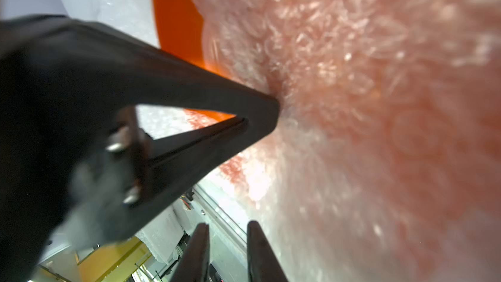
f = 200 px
Which direction, left or right, aligns the end effector with the bubble wrap at (372, 33)?
[A] right
[B] left
Answer: [A]
Check the wrist cam and decide if the hand goes up or down to aim at the bubble wrap at (372, 33).
[A] down
[B] up
Answer: [B]
If I'm looking through this camera, how far away is the bubble wrap at (372, 33)?
[A] 0.306 meters
[B] 0.098 meters
[C] 0.173 meters
[D] 0.055 meters
Answer: [D]
